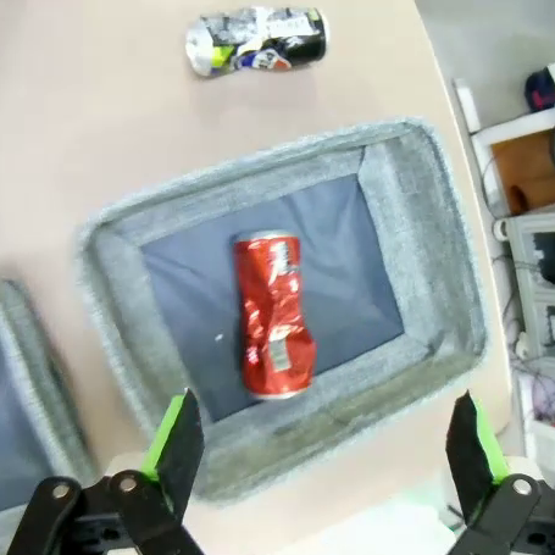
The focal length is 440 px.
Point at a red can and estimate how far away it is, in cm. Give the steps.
Location: (275, 317)
Edge pixels: (269, 230), (281, 398)
Size in pixels = √((281 − 269)² + (398 − 230)²) = 168 px
Physical size ≈ 12.6 cm
Depth = focal length × physical size / size in pixels = 440 × 12.6 / 168 = 33.0 cm
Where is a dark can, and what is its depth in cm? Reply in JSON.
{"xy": [257, 39], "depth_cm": 31.2}
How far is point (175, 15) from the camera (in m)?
0.323
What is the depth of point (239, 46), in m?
0.309
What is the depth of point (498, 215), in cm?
152.5
